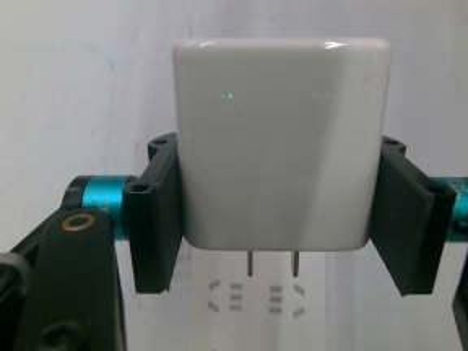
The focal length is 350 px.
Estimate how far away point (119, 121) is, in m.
0.286
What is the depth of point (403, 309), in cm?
23.4
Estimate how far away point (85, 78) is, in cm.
29.7
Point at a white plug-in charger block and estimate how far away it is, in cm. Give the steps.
Position in the image: (281, 98)
Edge pixels: (281, 39), (281, 249)
Size in pixels = 249 - 39 = 210 px
Actual size ≈ 5.3 cm
Distance = focal length × actual size / size in pixels = 350 × 5.3 / 210 = 8.8 cm
